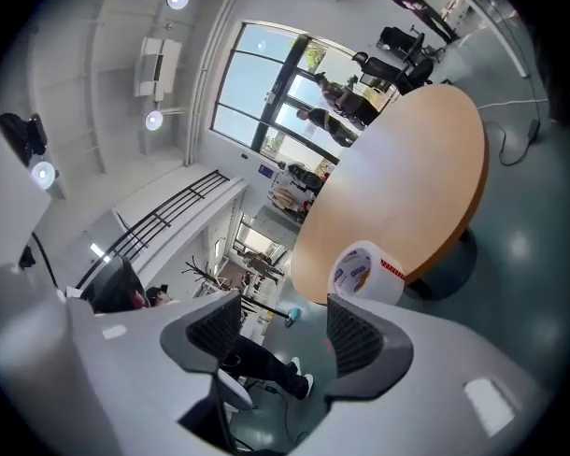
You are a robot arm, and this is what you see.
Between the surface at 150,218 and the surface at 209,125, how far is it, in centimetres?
335.5 cm
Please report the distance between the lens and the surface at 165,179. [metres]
3.519 m
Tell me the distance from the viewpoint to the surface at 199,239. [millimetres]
3709 mm
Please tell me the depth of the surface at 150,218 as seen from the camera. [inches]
104.9 in
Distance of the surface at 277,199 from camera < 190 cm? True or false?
False
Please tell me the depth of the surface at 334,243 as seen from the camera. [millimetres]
483 mm
